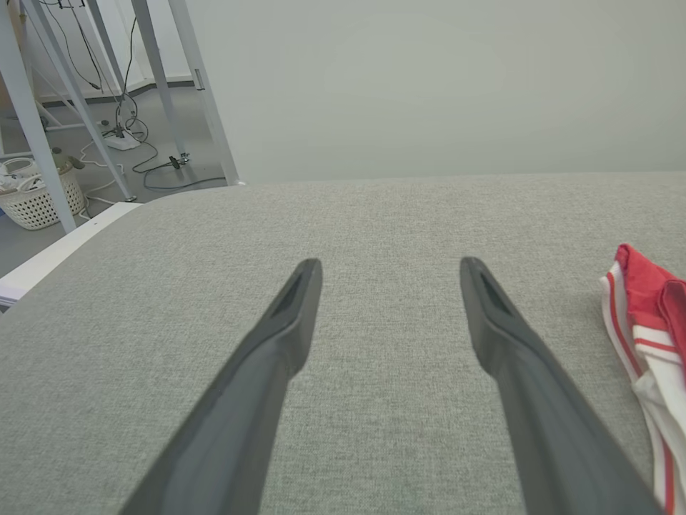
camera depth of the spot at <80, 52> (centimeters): 221
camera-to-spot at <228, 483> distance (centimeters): 6
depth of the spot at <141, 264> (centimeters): 33
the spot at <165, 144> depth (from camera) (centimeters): 178
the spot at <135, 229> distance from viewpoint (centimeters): 39
